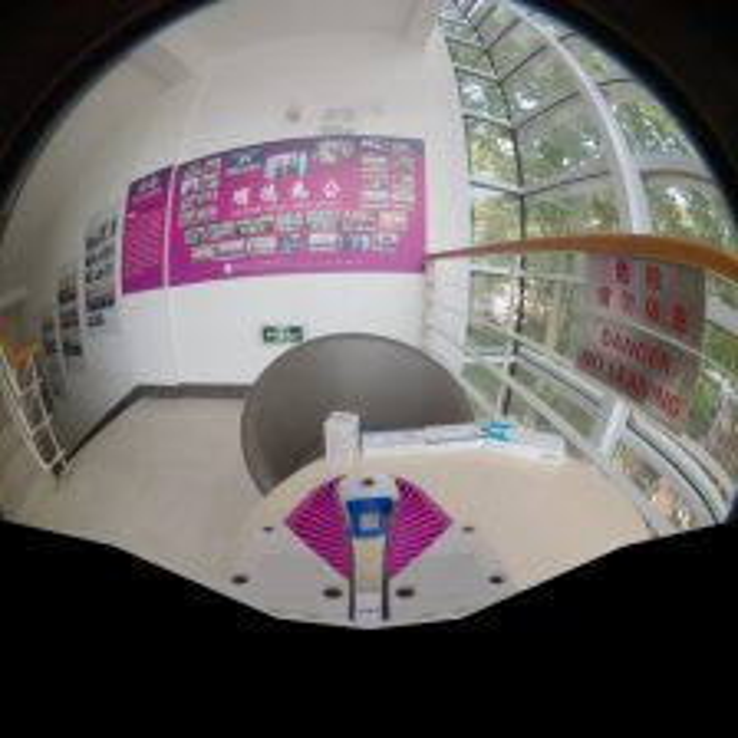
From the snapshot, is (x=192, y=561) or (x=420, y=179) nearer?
(x=192, y=561)

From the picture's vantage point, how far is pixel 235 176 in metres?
1.78

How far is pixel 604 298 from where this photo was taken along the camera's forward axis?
49.4 cm

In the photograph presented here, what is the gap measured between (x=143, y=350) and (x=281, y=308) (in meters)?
1.56

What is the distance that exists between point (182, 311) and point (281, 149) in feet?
5.33

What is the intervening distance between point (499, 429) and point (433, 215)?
2.06 meters

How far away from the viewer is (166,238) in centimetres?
187.9

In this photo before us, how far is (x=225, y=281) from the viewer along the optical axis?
2089mm

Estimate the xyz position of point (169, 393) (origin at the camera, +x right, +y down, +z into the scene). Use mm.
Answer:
(-1964, 253, 2329)

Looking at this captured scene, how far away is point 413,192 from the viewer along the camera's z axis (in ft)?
6.42

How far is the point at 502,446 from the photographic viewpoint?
0.47 meters

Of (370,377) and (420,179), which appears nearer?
(370,377)

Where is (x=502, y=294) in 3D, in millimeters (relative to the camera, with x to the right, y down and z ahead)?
(1222, -672, 2397)

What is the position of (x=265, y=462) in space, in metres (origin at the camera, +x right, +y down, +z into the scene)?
(-0.319, 0.291, 0.811)

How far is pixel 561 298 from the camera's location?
1872 millimetres

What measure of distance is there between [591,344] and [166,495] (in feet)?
6.45

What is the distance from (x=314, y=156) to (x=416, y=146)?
2.727 ft

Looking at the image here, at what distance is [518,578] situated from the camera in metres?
0.22

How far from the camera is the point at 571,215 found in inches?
60.36

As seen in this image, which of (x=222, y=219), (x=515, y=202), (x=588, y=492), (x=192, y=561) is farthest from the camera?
(x=515, y=202)

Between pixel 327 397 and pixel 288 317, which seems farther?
pixel 288 317

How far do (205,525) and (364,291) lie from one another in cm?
192.9

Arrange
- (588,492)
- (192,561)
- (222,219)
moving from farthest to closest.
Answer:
1. (222,219)
2. (192,561)
3. (588,492)
